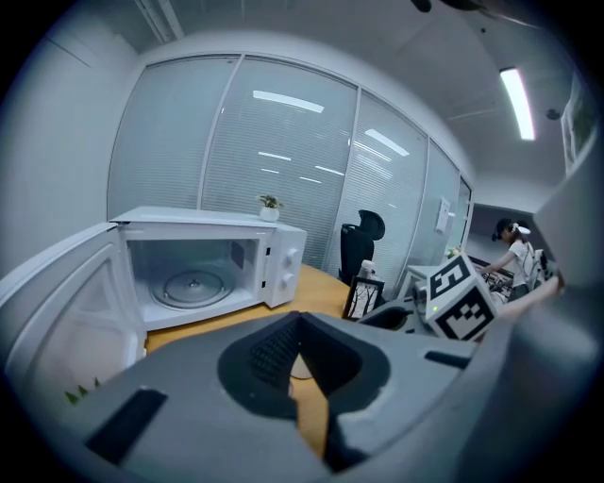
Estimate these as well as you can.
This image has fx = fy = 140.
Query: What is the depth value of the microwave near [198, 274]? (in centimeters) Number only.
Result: 41.6
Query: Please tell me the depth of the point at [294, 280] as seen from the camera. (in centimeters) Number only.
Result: 44.5
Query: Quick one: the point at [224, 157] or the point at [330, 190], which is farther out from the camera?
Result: point at [330, 190]
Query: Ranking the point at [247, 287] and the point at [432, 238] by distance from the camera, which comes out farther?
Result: point at [432, 238]
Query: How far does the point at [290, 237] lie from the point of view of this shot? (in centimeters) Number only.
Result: 37.8
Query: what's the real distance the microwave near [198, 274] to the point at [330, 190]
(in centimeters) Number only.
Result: 104.3
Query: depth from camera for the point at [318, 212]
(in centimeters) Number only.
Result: 112.2
